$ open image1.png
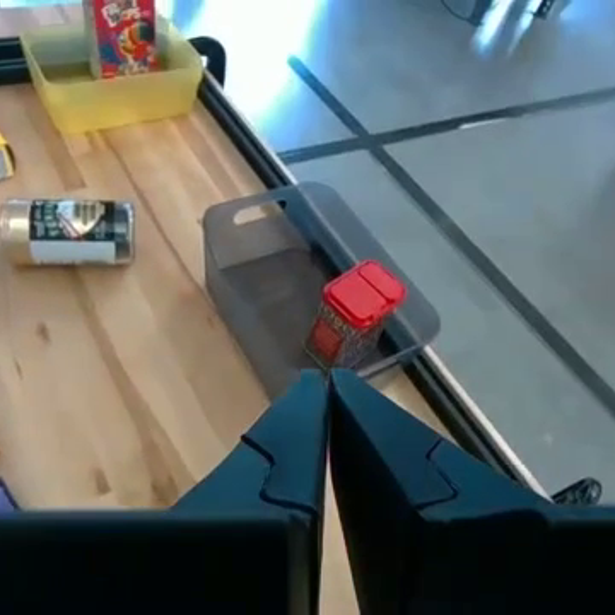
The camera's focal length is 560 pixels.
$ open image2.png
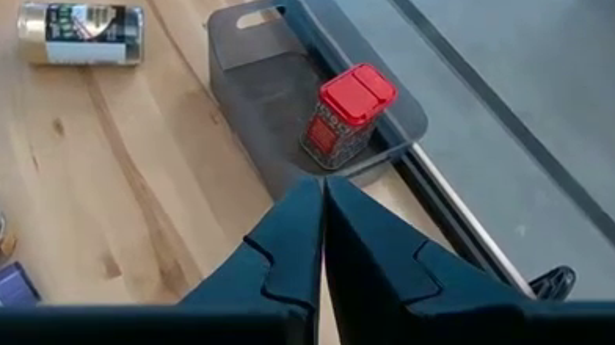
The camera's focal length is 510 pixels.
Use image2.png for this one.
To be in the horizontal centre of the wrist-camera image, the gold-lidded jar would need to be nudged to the right.
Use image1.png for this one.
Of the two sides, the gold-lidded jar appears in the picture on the left.
